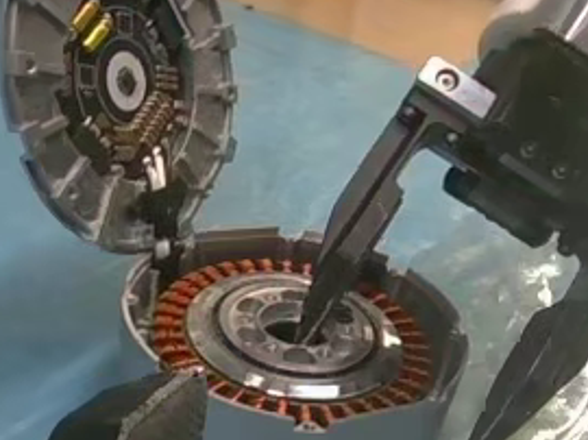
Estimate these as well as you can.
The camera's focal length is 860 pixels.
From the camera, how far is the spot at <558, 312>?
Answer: I'd estimate 22.9 cm.
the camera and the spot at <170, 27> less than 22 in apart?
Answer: Yep
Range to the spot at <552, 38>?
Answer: The camera is 20.5 cm from the spot at <552, 38>.
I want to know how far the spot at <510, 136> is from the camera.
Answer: Looks like 22.3 cm.
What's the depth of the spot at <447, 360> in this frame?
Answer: That's 23.1 cm.
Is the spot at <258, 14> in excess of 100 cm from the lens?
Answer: Nope
